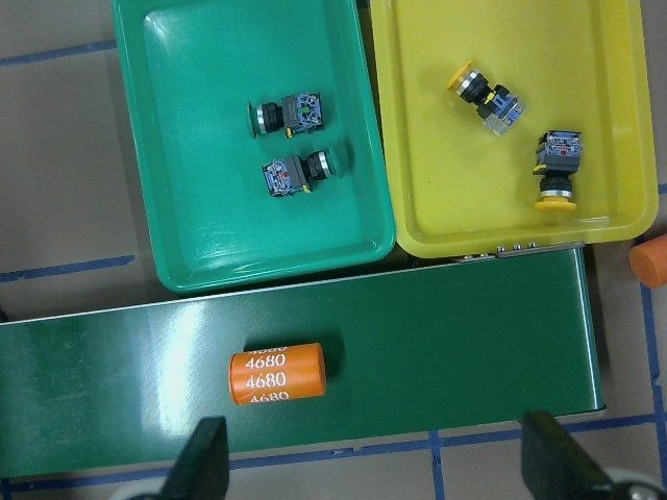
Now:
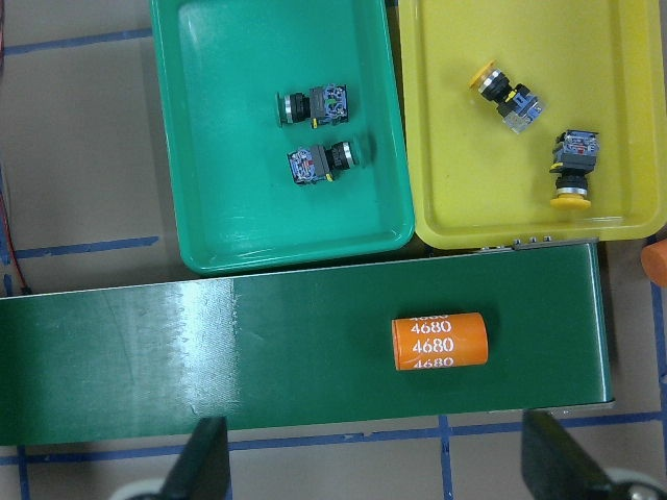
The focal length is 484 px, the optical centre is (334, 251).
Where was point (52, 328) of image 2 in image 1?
[25, 357]
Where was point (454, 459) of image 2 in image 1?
[446, 471]
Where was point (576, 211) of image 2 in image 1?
[562, 214]
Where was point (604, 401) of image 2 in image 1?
[596, 409]
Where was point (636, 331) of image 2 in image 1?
[626, 333]
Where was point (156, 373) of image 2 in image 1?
[135, 399]
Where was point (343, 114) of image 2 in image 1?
[318, 122]
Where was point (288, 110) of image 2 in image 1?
[260, 121]
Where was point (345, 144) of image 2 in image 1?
[321, 154]
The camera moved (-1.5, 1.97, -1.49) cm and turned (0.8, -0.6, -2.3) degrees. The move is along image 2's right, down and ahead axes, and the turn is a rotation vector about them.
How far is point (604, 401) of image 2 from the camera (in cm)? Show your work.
Same point in image 1: (596, 409)
Lens distortion: small
With the camera's turn undone = (596, 409) rotated by (-0.8, 0.6, 2.3) degrees = (597, 428)
Parallax in y = 428 - 401 = 27 px
Pixels from centre = 428 - 251 = 177 px
Depth = (focal length × move down - pixels from centre × move ahead) / parallax = (484 × 1.97 - 177 × (-1.49)) / 27 = (953.48 - (-263.73)) / 27 = 1217.21 / 27 = 45.1 cm
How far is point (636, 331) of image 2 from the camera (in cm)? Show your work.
Same point in image 1: (626, 333)
Lens distortion: small
With the camera's turn undone = (626, 333) rotated by (-0.8, 0.6, 2.3) degrees = (630, 352)
Parallax in y = 352 - 331 = 21 px
Pixels from centre = 352 - 251 = 101 px
Depth = (focal length × move down - pixels from centre × move ahead) / parallax = (484 × 1.97 - 101 × (-1.49)) / 21 = (953.48 - (-150.49)) / 21 = 1103.97 / 21 = 52.6 cm
